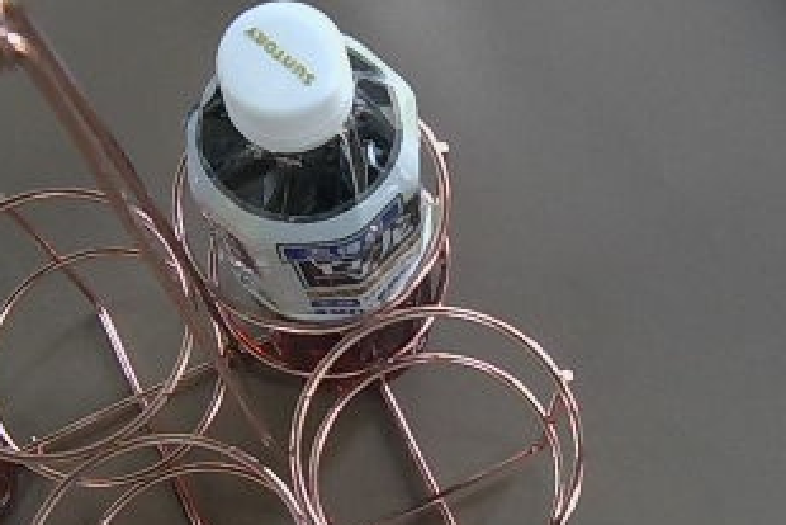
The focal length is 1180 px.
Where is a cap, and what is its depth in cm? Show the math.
Pixel: (282, 51)
Opposite edges: (270, 4), (299, 151)
Span in pixels = sqrt((299 - 270)^2 + (151 - 4)^2) = 150 px
Real span: about 3.3 cm
Distance from the camera = focal length * real span / span in pixels = 1180 * 3.3 / 150 = 26.0 cm
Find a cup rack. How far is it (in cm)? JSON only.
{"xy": [176, 437], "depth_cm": 43.3}
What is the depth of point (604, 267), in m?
0.479
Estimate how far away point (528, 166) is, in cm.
49.0
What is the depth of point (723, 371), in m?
0.468
